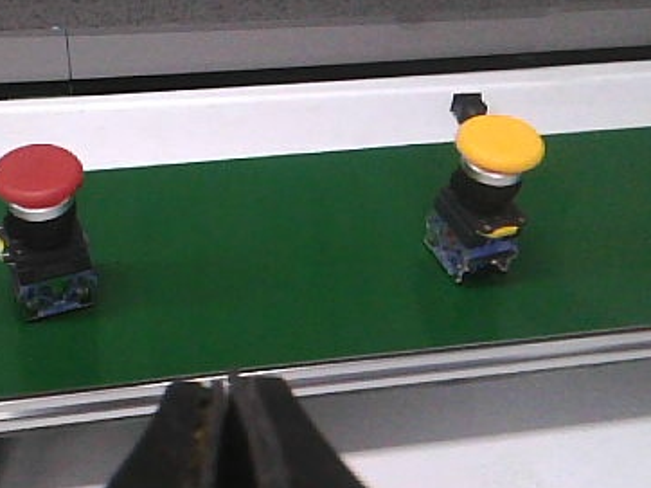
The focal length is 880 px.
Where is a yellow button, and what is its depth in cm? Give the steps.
Location: (497, 143)
Endpoints: (457, 144), (543, 144)
Span in the image = 543 − 457 = 86 px
Actual span ≈ 3.6 cm
Distance from the camera = focal length × actual span / span in the image = 880 × 3.6 / 86 = 36.8 cm
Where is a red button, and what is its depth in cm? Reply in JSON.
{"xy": [36, 175], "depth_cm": 36.3}
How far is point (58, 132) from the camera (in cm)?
62.3
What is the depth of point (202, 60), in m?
0.662
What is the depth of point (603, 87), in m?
0.685
